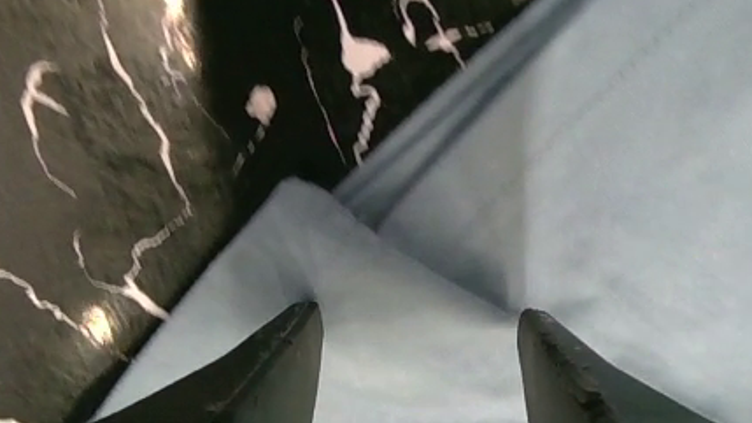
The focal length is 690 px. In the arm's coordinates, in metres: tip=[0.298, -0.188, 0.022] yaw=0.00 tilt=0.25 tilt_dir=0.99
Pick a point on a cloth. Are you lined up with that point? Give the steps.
Cloth: at (712, 169)
Where the gripper would land: (415, 300)
Offset right in the image ≈ 0.065 m
Offset up in the image ≈ 0.028 m
Image right, in the arm's axes = (cos(yaw), sin(yaw)) = (cos(0.00), sin(0.00)) = (1.000, 0.000)
Image up, in the arm's axes = (-sin(yaw), cos(yaw)) = (0.000, 1.000)
Move = offset right · image right + offset up · image up = 0.065 · (1.000, 0.000) + 0.028 · (0.000, 1.000) = (0.065, 0.028) m
New position = tip + move = (0.298, -0.188) + (0.065, 0.028) = (0.363, -0.160) m
Length of the move = √(0.065² + 0.028²) = 0.071 m
Lined up (within 0.02 m)? 0.071 ≥ 0.02, so no
